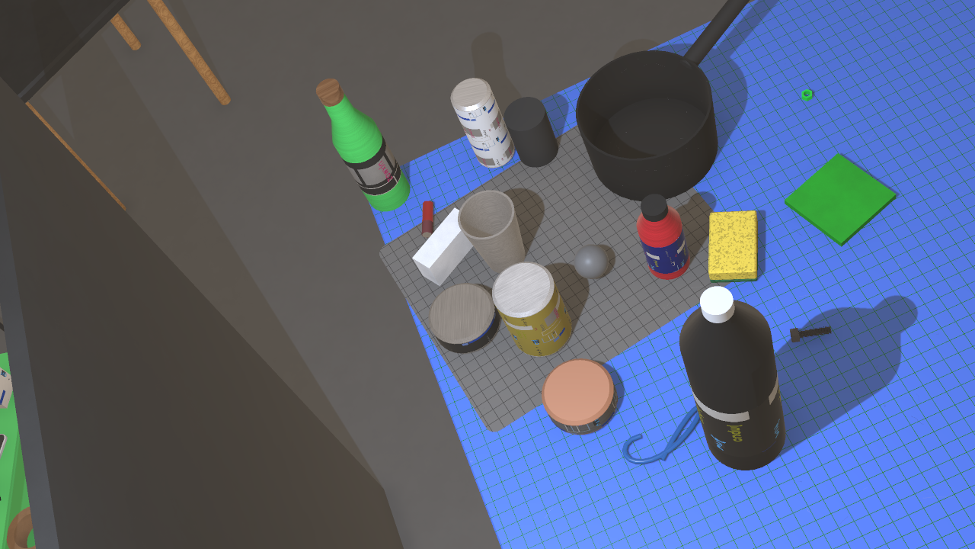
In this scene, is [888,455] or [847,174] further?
[847,174]

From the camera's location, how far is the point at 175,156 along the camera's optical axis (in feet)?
10.076

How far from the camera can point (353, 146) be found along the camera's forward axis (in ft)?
5.099

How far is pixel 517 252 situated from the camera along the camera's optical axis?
5.072ft

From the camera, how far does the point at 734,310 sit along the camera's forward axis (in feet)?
3.725

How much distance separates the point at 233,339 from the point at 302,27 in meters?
1.522

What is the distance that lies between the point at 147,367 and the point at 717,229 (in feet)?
2.274

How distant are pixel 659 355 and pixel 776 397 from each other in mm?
221

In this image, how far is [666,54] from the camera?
5.133ft

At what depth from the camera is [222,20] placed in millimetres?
3277

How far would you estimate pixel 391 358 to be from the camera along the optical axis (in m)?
2.612

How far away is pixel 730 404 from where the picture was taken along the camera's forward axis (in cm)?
121.6

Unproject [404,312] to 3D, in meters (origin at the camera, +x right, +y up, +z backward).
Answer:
(-0.178, -0.081, -2.662)

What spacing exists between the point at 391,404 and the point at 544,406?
3.811 feet

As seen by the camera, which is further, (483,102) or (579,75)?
(579,75)

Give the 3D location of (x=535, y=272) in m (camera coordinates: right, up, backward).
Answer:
(0.056, 0.002, -1.432)

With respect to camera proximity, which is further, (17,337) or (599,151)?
(599,151)
